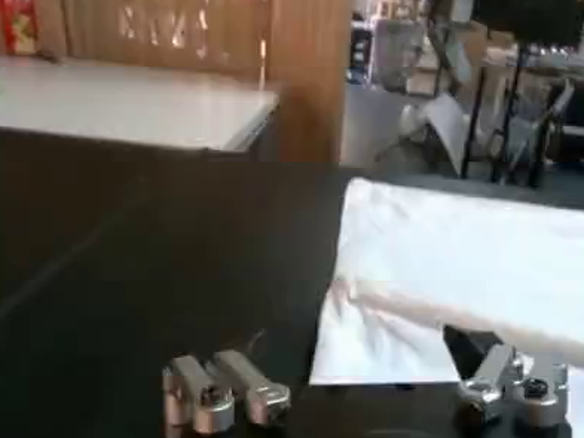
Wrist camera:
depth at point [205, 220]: 43.6 centimetres.
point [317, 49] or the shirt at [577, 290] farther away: Point [317, 49].
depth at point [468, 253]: 39.2 centimetres.
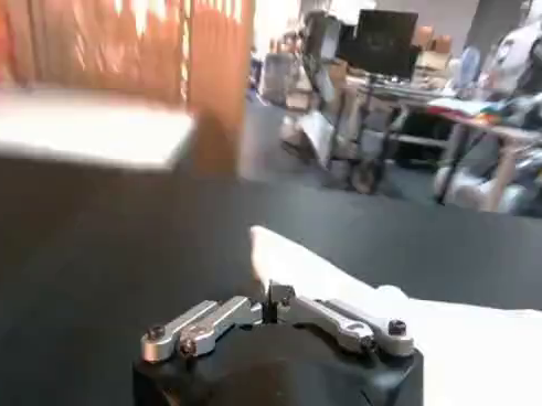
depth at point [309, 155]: 385.1 centimetres.
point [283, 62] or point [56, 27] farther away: Point [283, 62].
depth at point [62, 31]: 114.7 centimetres.
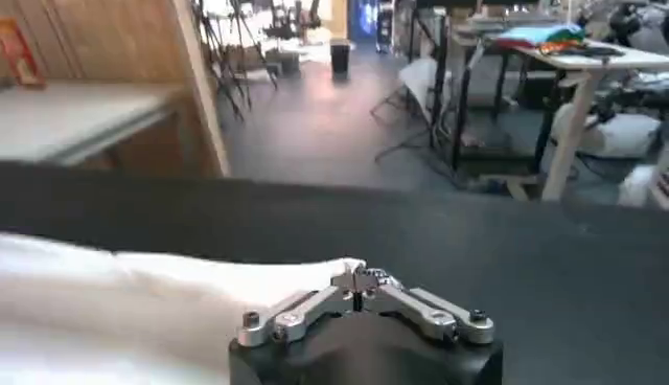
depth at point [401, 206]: 44.6 centimetres.
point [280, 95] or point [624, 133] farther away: Point [280, 95].
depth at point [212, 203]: 47.5 centimetres.
